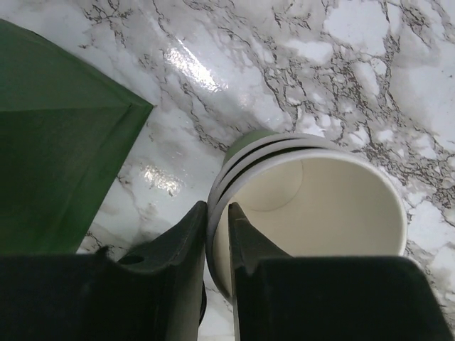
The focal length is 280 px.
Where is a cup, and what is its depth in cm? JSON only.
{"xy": [313, 197], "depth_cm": 19.4}
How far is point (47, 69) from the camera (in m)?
0.136
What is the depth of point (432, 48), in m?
0.237
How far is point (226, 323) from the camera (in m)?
0.300
